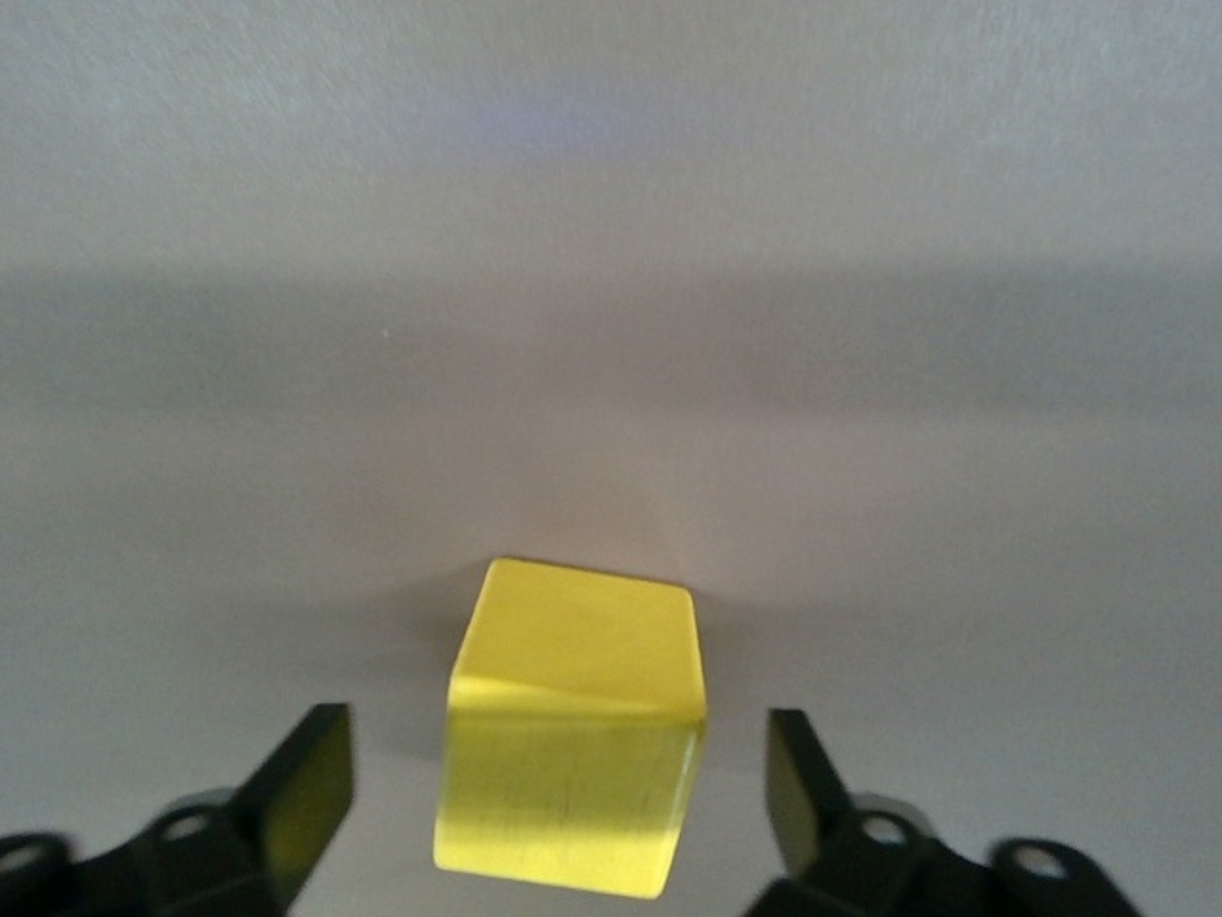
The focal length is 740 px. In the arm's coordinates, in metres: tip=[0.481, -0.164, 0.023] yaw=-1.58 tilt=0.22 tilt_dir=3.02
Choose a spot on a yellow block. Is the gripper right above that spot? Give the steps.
Yellow block: pixel (571, 726)
Going straight down, the gripper lands at: (567, 730)
Gap right in the image: about 0.003 m
Gap up in the image: about 0.014 m
Image right, in the arm's axes = (cos(yaw), sin(yaw)) = (cos(-1.58), sin(-1.58)) = (-0.009, -1.000)
Image up, in the arm's axes = (-sin(yaw), cos(yaw)) = (1.000, -0.009)
Move = gap right * image right + gap up * image up = 0.003 * (-0.009, -1.000) + 0.014 * (1.000, -0.009) = (0.014, -0.003) m
Target = tip + move = (0.481, -0.164) + (0.014, -0.003) = (0.495, -0.167) m
Length of the move = sqrt(0.014^2 + (-0.003)^2) = 0.014 m
Lined up (within 0.02 m)? 0.014 < 0.02, so yes
